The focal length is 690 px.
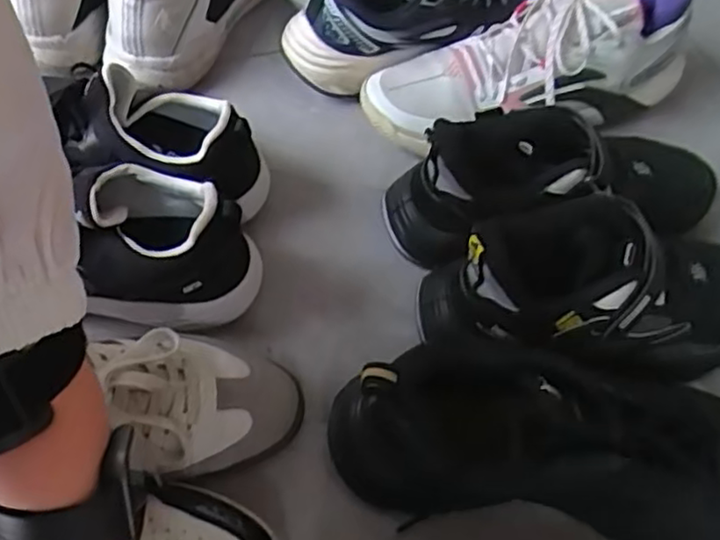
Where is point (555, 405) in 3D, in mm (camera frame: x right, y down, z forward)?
(112, 77, 411)

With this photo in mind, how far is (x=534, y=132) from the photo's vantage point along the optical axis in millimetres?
522

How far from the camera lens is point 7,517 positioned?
25.9 cm

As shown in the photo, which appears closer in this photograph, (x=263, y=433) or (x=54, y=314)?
(x=54, y=314)

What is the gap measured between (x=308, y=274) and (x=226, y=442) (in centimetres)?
16.1

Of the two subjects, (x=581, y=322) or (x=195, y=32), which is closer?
(x=581, y=322)

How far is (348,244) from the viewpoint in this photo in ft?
1.884

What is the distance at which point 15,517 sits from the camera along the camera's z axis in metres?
0.258

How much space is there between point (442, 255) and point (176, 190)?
21.2cm

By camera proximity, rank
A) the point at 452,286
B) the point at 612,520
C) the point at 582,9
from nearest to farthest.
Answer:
the point at 612,520 → the point at 452,286 → the point at 582,9

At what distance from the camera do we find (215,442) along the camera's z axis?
0.449 metres

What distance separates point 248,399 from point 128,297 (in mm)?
118

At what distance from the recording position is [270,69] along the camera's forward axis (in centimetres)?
63.6

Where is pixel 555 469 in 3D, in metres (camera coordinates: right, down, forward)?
(0.109, 0.112, 0.403)

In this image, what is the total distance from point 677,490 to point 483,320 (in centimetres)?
15.0

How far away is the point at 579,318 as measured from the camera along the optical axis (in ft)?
1.500

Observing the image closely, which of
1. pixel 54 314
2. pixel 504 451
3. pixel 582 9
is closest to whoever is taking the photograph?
pixel 54 314

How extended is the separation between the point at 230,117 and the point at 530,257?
236mm

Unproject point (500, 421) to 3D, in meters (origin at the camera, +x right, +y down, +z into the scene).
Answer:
(0.080, 0.088, 0.411)

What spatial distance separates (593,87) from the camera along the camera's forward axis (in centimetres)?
60.2

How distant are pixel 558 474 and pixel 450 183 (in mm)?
206

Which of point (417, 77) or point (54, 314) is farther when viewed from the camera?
point (417, 77)

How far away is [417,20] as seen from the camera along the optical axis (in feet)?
1.942
